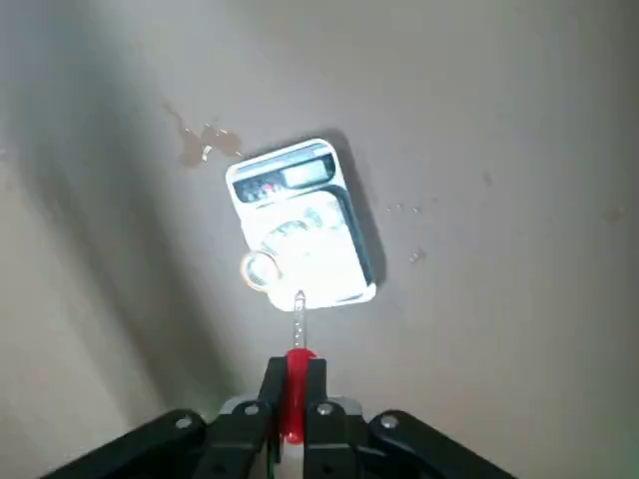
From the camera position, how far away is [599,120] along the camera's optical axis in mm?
360

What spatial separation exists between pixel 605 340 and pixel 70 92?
0.75 meters

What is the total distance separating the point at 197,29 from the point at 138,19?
0.275ft

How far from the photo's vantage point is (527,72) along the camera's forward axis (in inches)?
14.37

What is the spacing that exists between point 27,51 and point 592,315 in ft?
2.62

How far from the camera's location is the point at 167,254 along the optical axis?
1.920 feet

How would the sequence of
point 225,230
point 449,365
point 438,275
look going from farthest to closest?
point 225,230
point 449,365
point 438,275

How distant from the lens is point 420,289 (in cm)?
47.6

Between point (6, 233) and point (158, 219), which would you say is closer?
point (158, 219)

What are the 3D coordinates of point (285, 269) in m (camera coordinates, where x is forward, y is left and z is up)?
(0.487, 0.045, -0.036)

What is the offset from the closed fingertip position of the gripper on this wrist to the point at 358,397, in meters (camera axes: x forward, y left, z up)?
(0.409, -0.064, -0.175)

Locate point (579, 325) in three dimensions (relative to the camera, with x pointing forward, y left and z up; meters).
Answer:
(0.431, -0.291, -0.095)

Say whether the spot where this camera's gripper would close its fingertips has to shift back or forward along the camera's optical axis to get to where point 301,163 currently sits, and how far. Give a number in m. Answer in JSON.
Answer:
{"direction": "forward", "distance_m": 0.290}

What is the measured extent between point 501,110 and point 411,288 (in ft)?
0.73

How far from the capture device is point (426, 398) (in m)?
0.53

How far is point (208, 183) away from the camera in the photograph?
1.701 feet

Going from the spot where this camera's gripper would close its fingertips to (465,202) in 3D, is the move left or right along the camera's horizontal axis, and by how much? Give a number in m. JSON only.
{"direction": "right", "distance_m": 0.168}

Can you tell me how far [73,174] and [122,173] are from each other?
0.318ft

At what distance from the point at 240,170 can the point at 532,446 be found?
52.0cm

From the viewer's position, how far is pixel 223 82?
46.3 cm

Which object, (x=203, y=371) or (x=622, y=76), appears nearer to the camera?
(x=622, y=76)

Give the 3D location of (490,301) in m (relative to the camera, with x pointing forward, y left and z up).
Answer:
(0.454, -0.200, -0.072)

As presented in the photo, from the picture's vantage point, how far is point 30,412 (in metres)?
0.88

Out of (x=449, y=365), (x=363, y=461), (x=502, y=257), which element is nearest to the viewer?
(x=363, y=461)

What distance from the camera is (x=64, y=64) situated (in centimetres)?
52.7

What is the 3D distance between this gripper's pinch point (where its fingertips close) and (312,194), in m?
0.31
